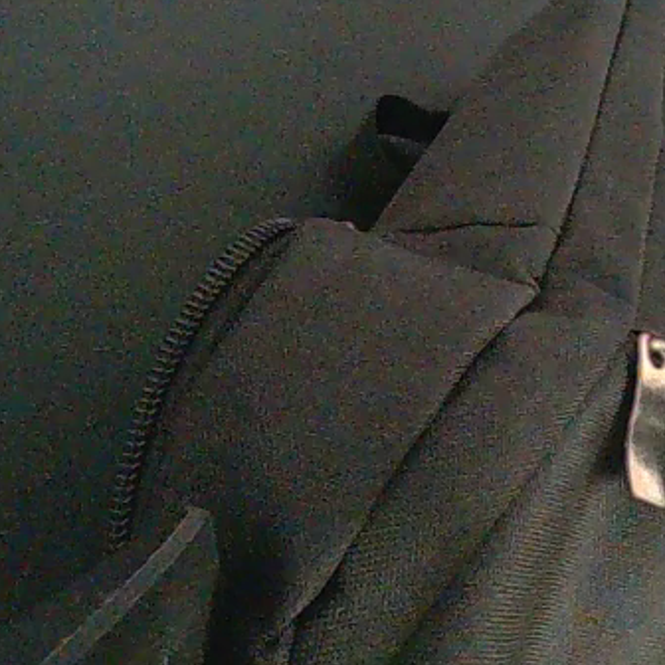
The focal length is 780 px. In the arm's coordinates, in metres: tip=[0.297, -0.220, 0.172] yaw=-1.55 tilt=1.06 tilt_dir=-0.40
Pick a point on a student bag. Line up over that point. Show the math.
Student bag: at (499, 468)
Spot straight below the gripper: (376, 577)
Offset right in the picture ≈ 0.016 m
Offset up in the picture ≈ 0.017 m
Picture right, in the arm's axes = (cos(yaw), sin(yaw)) = (cos(-1.55), sin(-1.55)) = (0.021, -1.000)
Picture up, in the arm's axes = (-sin(yaw), cos(yaw)) = (1.000, 0.021)
Move = offset right × picture right + offset up × picture up = 0.016 × (0.021, -1.000) + 0.017 × (1.000, 0.021) = (0.017, -0.016) m
New position = tip + move = (0.297, -0.220) + (0.017, -0.016) = (0.314, -0.236) m
Length of the move = √(0.017² + (-0.016)²) = 0.023 m
Lined up to begin with (within 0.02 m)? 0.023 ≥ 0.02, so no
